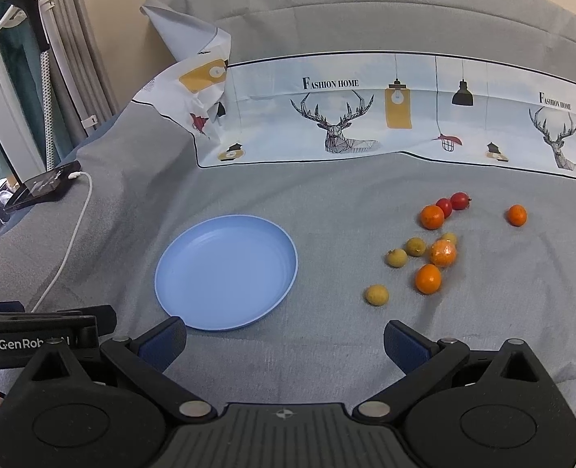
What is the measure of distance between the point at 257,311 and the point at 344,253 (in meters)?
0.15

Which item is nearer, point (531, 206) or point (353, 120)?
point (531, 206)

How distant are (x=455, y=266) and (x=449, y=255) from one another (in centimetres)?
2.2

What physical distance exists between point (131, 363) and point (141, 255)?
0.41 m

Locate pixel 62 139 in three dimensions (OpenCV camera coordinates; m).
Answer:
(-0.677, -0.296, 0.701)

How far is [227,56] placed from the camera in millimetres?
583

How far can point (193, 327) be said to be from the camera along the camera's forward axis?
33.9cm

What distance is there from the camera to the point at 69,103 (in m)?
0.69

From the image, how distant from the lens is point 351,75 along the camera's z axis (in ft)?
1.99

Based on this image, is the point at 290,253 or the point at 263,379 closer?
the point at 263,379

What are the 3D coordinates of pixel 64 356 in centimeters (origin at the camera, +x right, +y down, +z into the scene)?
(-6.6, 3.5, 6.6)

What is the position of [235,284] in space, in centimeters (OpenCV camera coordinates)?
(-6.8, 6.5, 39.2)

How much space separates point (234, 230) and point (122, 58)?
83.7cm

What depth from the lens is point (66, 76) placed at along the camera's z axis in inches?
22.99

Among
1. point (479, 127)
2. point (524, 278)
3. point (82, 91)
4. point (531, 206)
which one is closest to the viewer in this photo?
point (524, 278)

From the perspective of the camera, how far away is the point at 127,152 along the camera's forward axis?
42.3cm

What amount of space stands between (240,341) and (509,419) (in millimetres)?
316

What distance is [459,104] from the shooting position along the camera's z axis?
584mm

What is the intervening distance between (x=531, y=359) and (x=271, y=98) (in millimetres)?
704

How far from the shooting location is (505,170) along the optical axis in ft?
1.68

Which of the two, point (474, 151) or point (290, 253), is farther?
point (474, 151)

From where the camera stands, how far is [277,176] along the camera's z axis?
0.56 m

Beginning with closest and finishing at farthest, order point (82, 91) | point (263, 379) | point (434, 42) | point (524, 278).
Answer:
point (263, 379)
point (524, 278)
point (434, 42)
point (82, 91)
